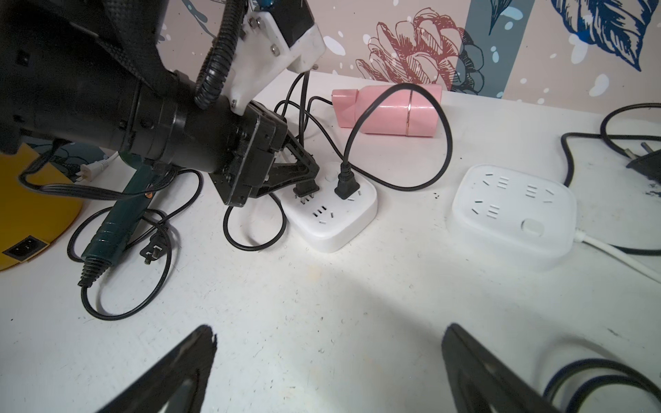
<question>Along the tool's pointing axis, how far past the tip is the black plug located at (347,187)?
Options: 34.5 centimeters | 128.3 centimeters | 17.9 centimeters | 66.5 centimeters</question>
<answer>17.9 centimeters</answer>
<question>aligned with the power strip located at (327,218) within 2 centimeters?
Options: No | Yes</question>
<answer>No</answer>
<question>Sighting down the gripper, is the black plug located at (347,187) within 4 centimeters of that line?
Options: No | Yes</question>
<answer>Yes</answer>
